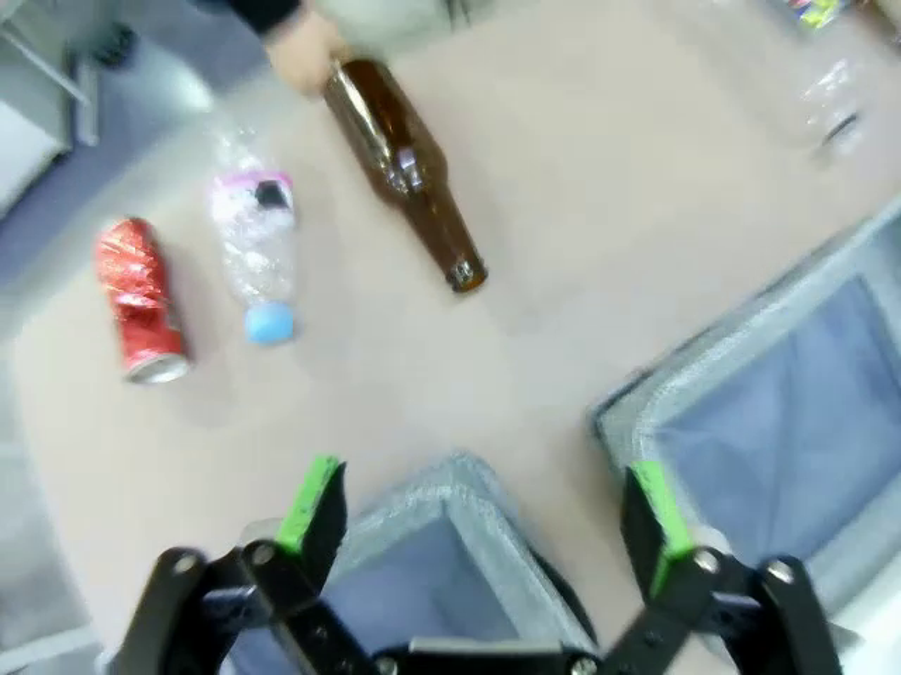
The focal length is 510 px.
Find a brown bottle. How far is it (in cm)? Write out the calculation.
Position in the image: (404, 165)
Edges: (378, 194), (443, 155)
Size in the image = √((443 − 378)² + (194 − 155)²) = 76 px
True size ≈ 5.2 cm
Depth = focal length × true size / size in the image = 510 × 5.2 / 76 = 34.9 cm
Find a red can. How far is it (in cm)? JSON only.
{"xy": [130, 260], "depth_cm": 33.7}
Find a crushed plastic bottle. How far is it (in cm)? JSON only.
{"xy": [251, 203], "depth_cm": 33.0}
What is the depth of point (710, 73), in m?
0.350
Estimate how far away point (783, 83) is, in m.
0.341
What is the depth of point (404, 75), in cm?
38.3
